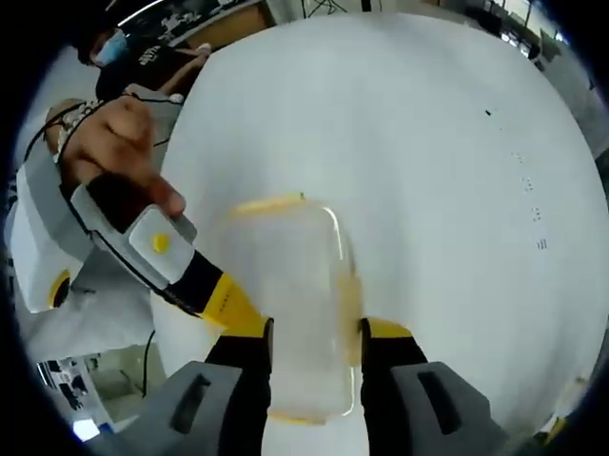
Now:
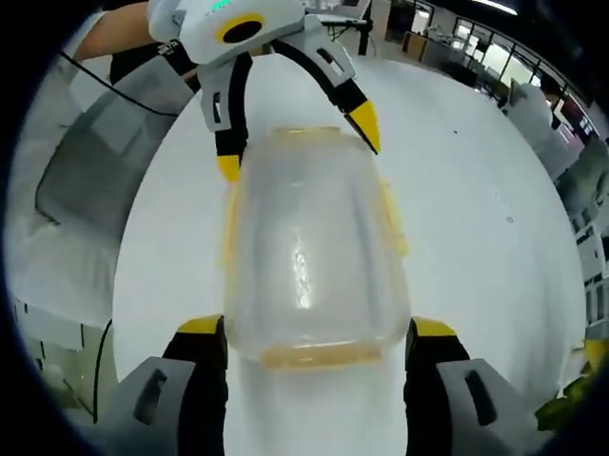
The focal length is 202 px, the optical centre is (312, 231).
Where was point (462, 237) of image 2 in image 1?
[474, 282]
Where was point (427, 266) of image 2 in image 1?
[420, 321]
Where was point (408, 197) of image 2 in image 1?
[413, 235]
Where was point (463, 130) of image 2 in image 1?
[497, 105]
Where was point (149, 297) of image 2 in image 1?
[182, 333]
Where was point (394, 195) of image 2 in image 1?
[395, 235]
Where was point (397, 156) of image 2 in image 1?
[406, 170]
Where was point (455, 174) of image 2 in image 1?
[483, 186]
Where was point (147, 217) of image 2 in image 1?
hidden
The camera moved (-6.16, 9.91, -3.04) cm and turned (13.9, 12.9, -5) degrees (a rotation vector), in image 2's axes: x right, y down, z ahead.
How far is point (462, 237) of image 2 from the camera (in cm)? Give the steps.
Same point in image 1: (474, 282)
Lens distortion: too large to triangulate
Depth ≈ 20.2 cm
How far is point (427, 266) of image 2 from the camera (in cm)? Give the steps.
Same point in image 1: (420, 321)
Lens distortion: too large to triangulate
Depth ≈ 18.7 cm
